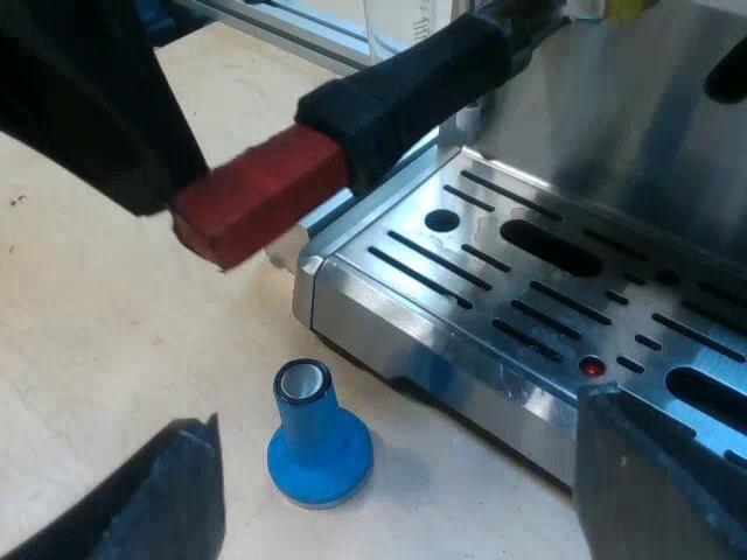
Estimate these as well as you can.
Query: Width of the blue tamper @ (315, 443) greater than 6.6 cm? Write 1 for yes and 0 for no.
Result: 0
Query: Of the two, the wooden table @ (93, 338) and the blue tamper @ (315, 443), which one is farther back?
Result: The wooden table.
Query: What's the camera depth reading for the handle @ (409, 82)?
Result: 21.6 cm.
